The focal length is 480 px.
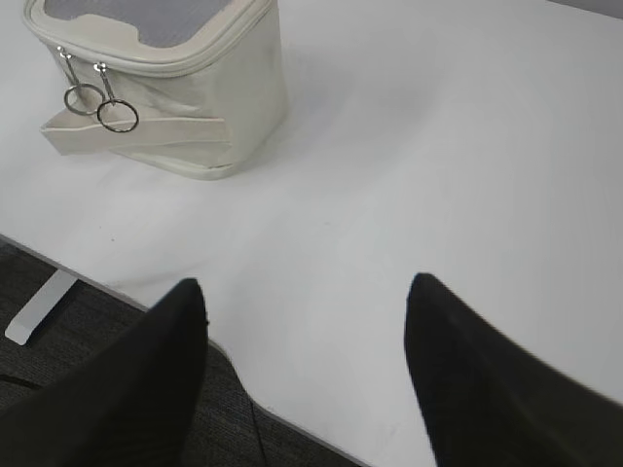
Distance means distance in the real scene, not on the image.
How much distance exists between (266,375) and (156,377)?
254 mm

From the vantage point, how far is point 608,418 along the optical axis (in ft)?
0.208

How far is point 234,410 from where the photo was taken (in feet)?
3.428

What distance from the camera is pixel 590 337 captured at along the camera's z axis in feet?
1.084

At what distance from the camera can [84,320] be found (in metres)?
1.174

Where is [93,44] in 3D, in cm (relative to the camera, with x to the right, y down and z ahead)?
(-16.1, -12.5, 35.2)

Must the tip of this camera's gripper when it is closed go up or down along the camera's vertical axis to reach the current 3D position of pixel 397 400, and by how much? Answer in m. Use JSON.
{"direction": "down", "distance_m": 0.094}

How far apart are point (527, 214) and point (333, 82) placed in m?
0.233

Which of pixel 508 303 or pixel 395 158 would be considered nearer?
pixel 508 303

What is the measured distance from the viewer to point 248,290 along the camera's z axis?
36.3 cm

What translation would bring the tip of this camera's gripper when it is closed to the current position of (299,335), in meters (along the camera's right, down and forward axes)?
(-0.009, 0.060, 0.219)

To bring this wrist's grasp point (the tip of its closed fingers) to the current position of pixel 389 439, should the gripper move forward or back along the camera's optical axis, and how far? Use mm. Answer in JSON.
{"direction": "forward", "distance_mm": 177}

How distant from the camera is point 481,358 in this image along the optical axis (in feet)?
0.265

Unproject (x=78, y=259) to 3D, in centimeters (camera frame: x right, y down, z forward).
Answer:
(-18.9, 3.5, 38.7)

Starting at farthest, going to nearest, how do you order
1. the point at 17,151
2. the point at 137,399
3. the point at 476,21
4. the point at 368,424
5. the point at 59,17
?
the point at 476,21, the point at 17,151, the point at 59,17, the point at 368,424, the point at 137,399

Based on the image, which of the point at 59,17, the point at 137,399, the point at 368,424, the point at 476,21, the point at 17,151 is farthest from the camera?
the point at 476,21

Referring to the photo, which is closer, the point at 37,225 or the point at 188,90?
the point at 188,90

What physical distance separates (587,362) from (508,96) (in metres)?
0.264

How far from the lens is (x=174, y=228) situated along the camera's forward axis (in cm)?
40.0

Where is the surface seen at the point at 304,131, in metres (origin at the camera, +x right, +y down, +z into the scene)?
(-0.009, -0.081, 0.459)

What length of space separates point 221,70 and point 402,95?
207 mm

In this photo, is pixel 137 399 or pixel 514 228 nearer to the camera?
pixel 137 399

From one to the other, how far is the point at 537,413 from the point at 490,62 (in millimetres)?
504

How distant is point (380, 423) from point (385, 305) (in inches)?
3.22

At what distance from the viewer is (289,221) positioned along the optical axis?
398 millimetres

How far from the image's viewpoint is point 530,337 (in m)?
0.332

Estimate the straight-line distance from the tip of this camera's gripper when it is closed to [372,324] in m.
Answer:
0.231
